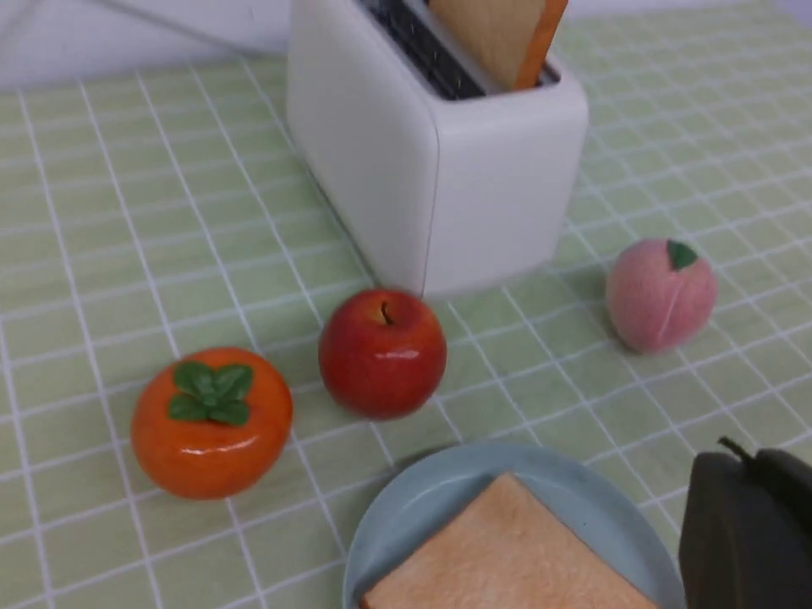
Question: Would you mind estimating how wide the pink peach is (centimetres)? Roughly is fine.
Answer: 7 centimeters

